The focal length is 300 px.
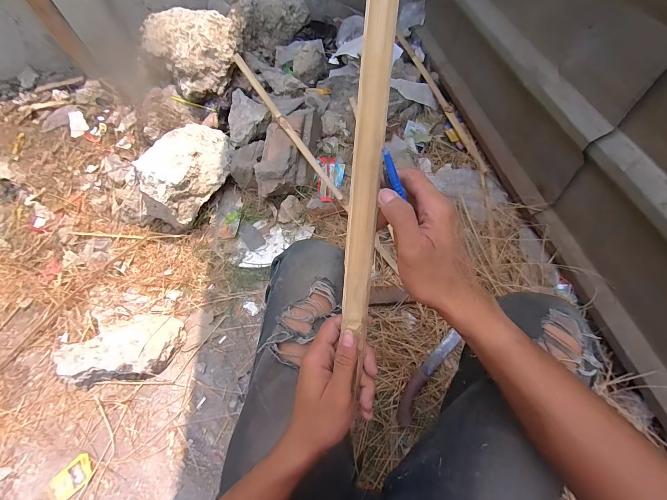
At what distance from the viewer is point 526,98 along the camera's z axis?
2.700 ft

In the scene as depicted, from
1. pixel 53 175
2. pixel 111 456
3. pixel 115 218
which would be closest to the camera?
pixel 111 456

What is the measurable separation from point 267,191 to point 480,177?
706 mm

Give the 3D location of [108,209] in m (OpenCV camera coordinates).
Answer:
(-0.780, -0.142, 1.052)

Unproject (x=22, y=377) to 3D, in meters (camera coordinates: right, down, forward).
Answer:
(-0.871, 0.357, 0.849)

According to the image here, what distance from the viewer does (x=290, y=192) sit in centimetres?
100.3

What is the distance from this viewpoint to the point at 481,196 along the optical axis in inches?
37.87

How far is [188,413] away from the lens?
0.804 m

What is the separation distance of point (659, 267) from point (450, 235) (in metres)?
0.653

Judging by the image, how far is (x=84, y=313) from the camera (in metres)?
0.928

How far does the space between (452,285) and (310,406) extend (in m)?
0.176

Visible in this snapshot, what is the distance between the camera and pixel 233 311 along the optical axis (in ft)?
3.019

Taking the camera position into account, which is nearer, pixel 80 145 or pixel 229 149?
pixel 229 149

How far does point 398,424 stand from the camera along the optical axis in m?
0.726

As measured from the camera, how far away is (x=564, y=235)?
816 millimetres

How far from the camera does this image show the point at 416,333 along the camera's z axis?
0.813 meters

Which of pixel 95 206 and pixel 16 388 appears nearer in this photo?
pixel 16 388

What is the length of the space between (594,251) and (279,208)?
88.0cm

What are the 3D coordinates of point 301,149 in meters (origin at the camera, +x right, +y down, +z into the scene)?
(-0.103, -0.324, 0.978)

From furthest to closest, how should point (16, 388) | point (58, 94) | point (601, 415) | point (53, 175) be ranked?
point (58, 94) > point (53, 175) > point (16, 388) > point (601, 415)

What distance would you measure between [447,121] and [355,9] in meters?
0.692

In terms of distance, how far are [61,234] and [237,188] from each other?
61.5 cm

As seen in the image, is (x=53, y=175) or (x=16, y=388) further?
(x=53, y=175)
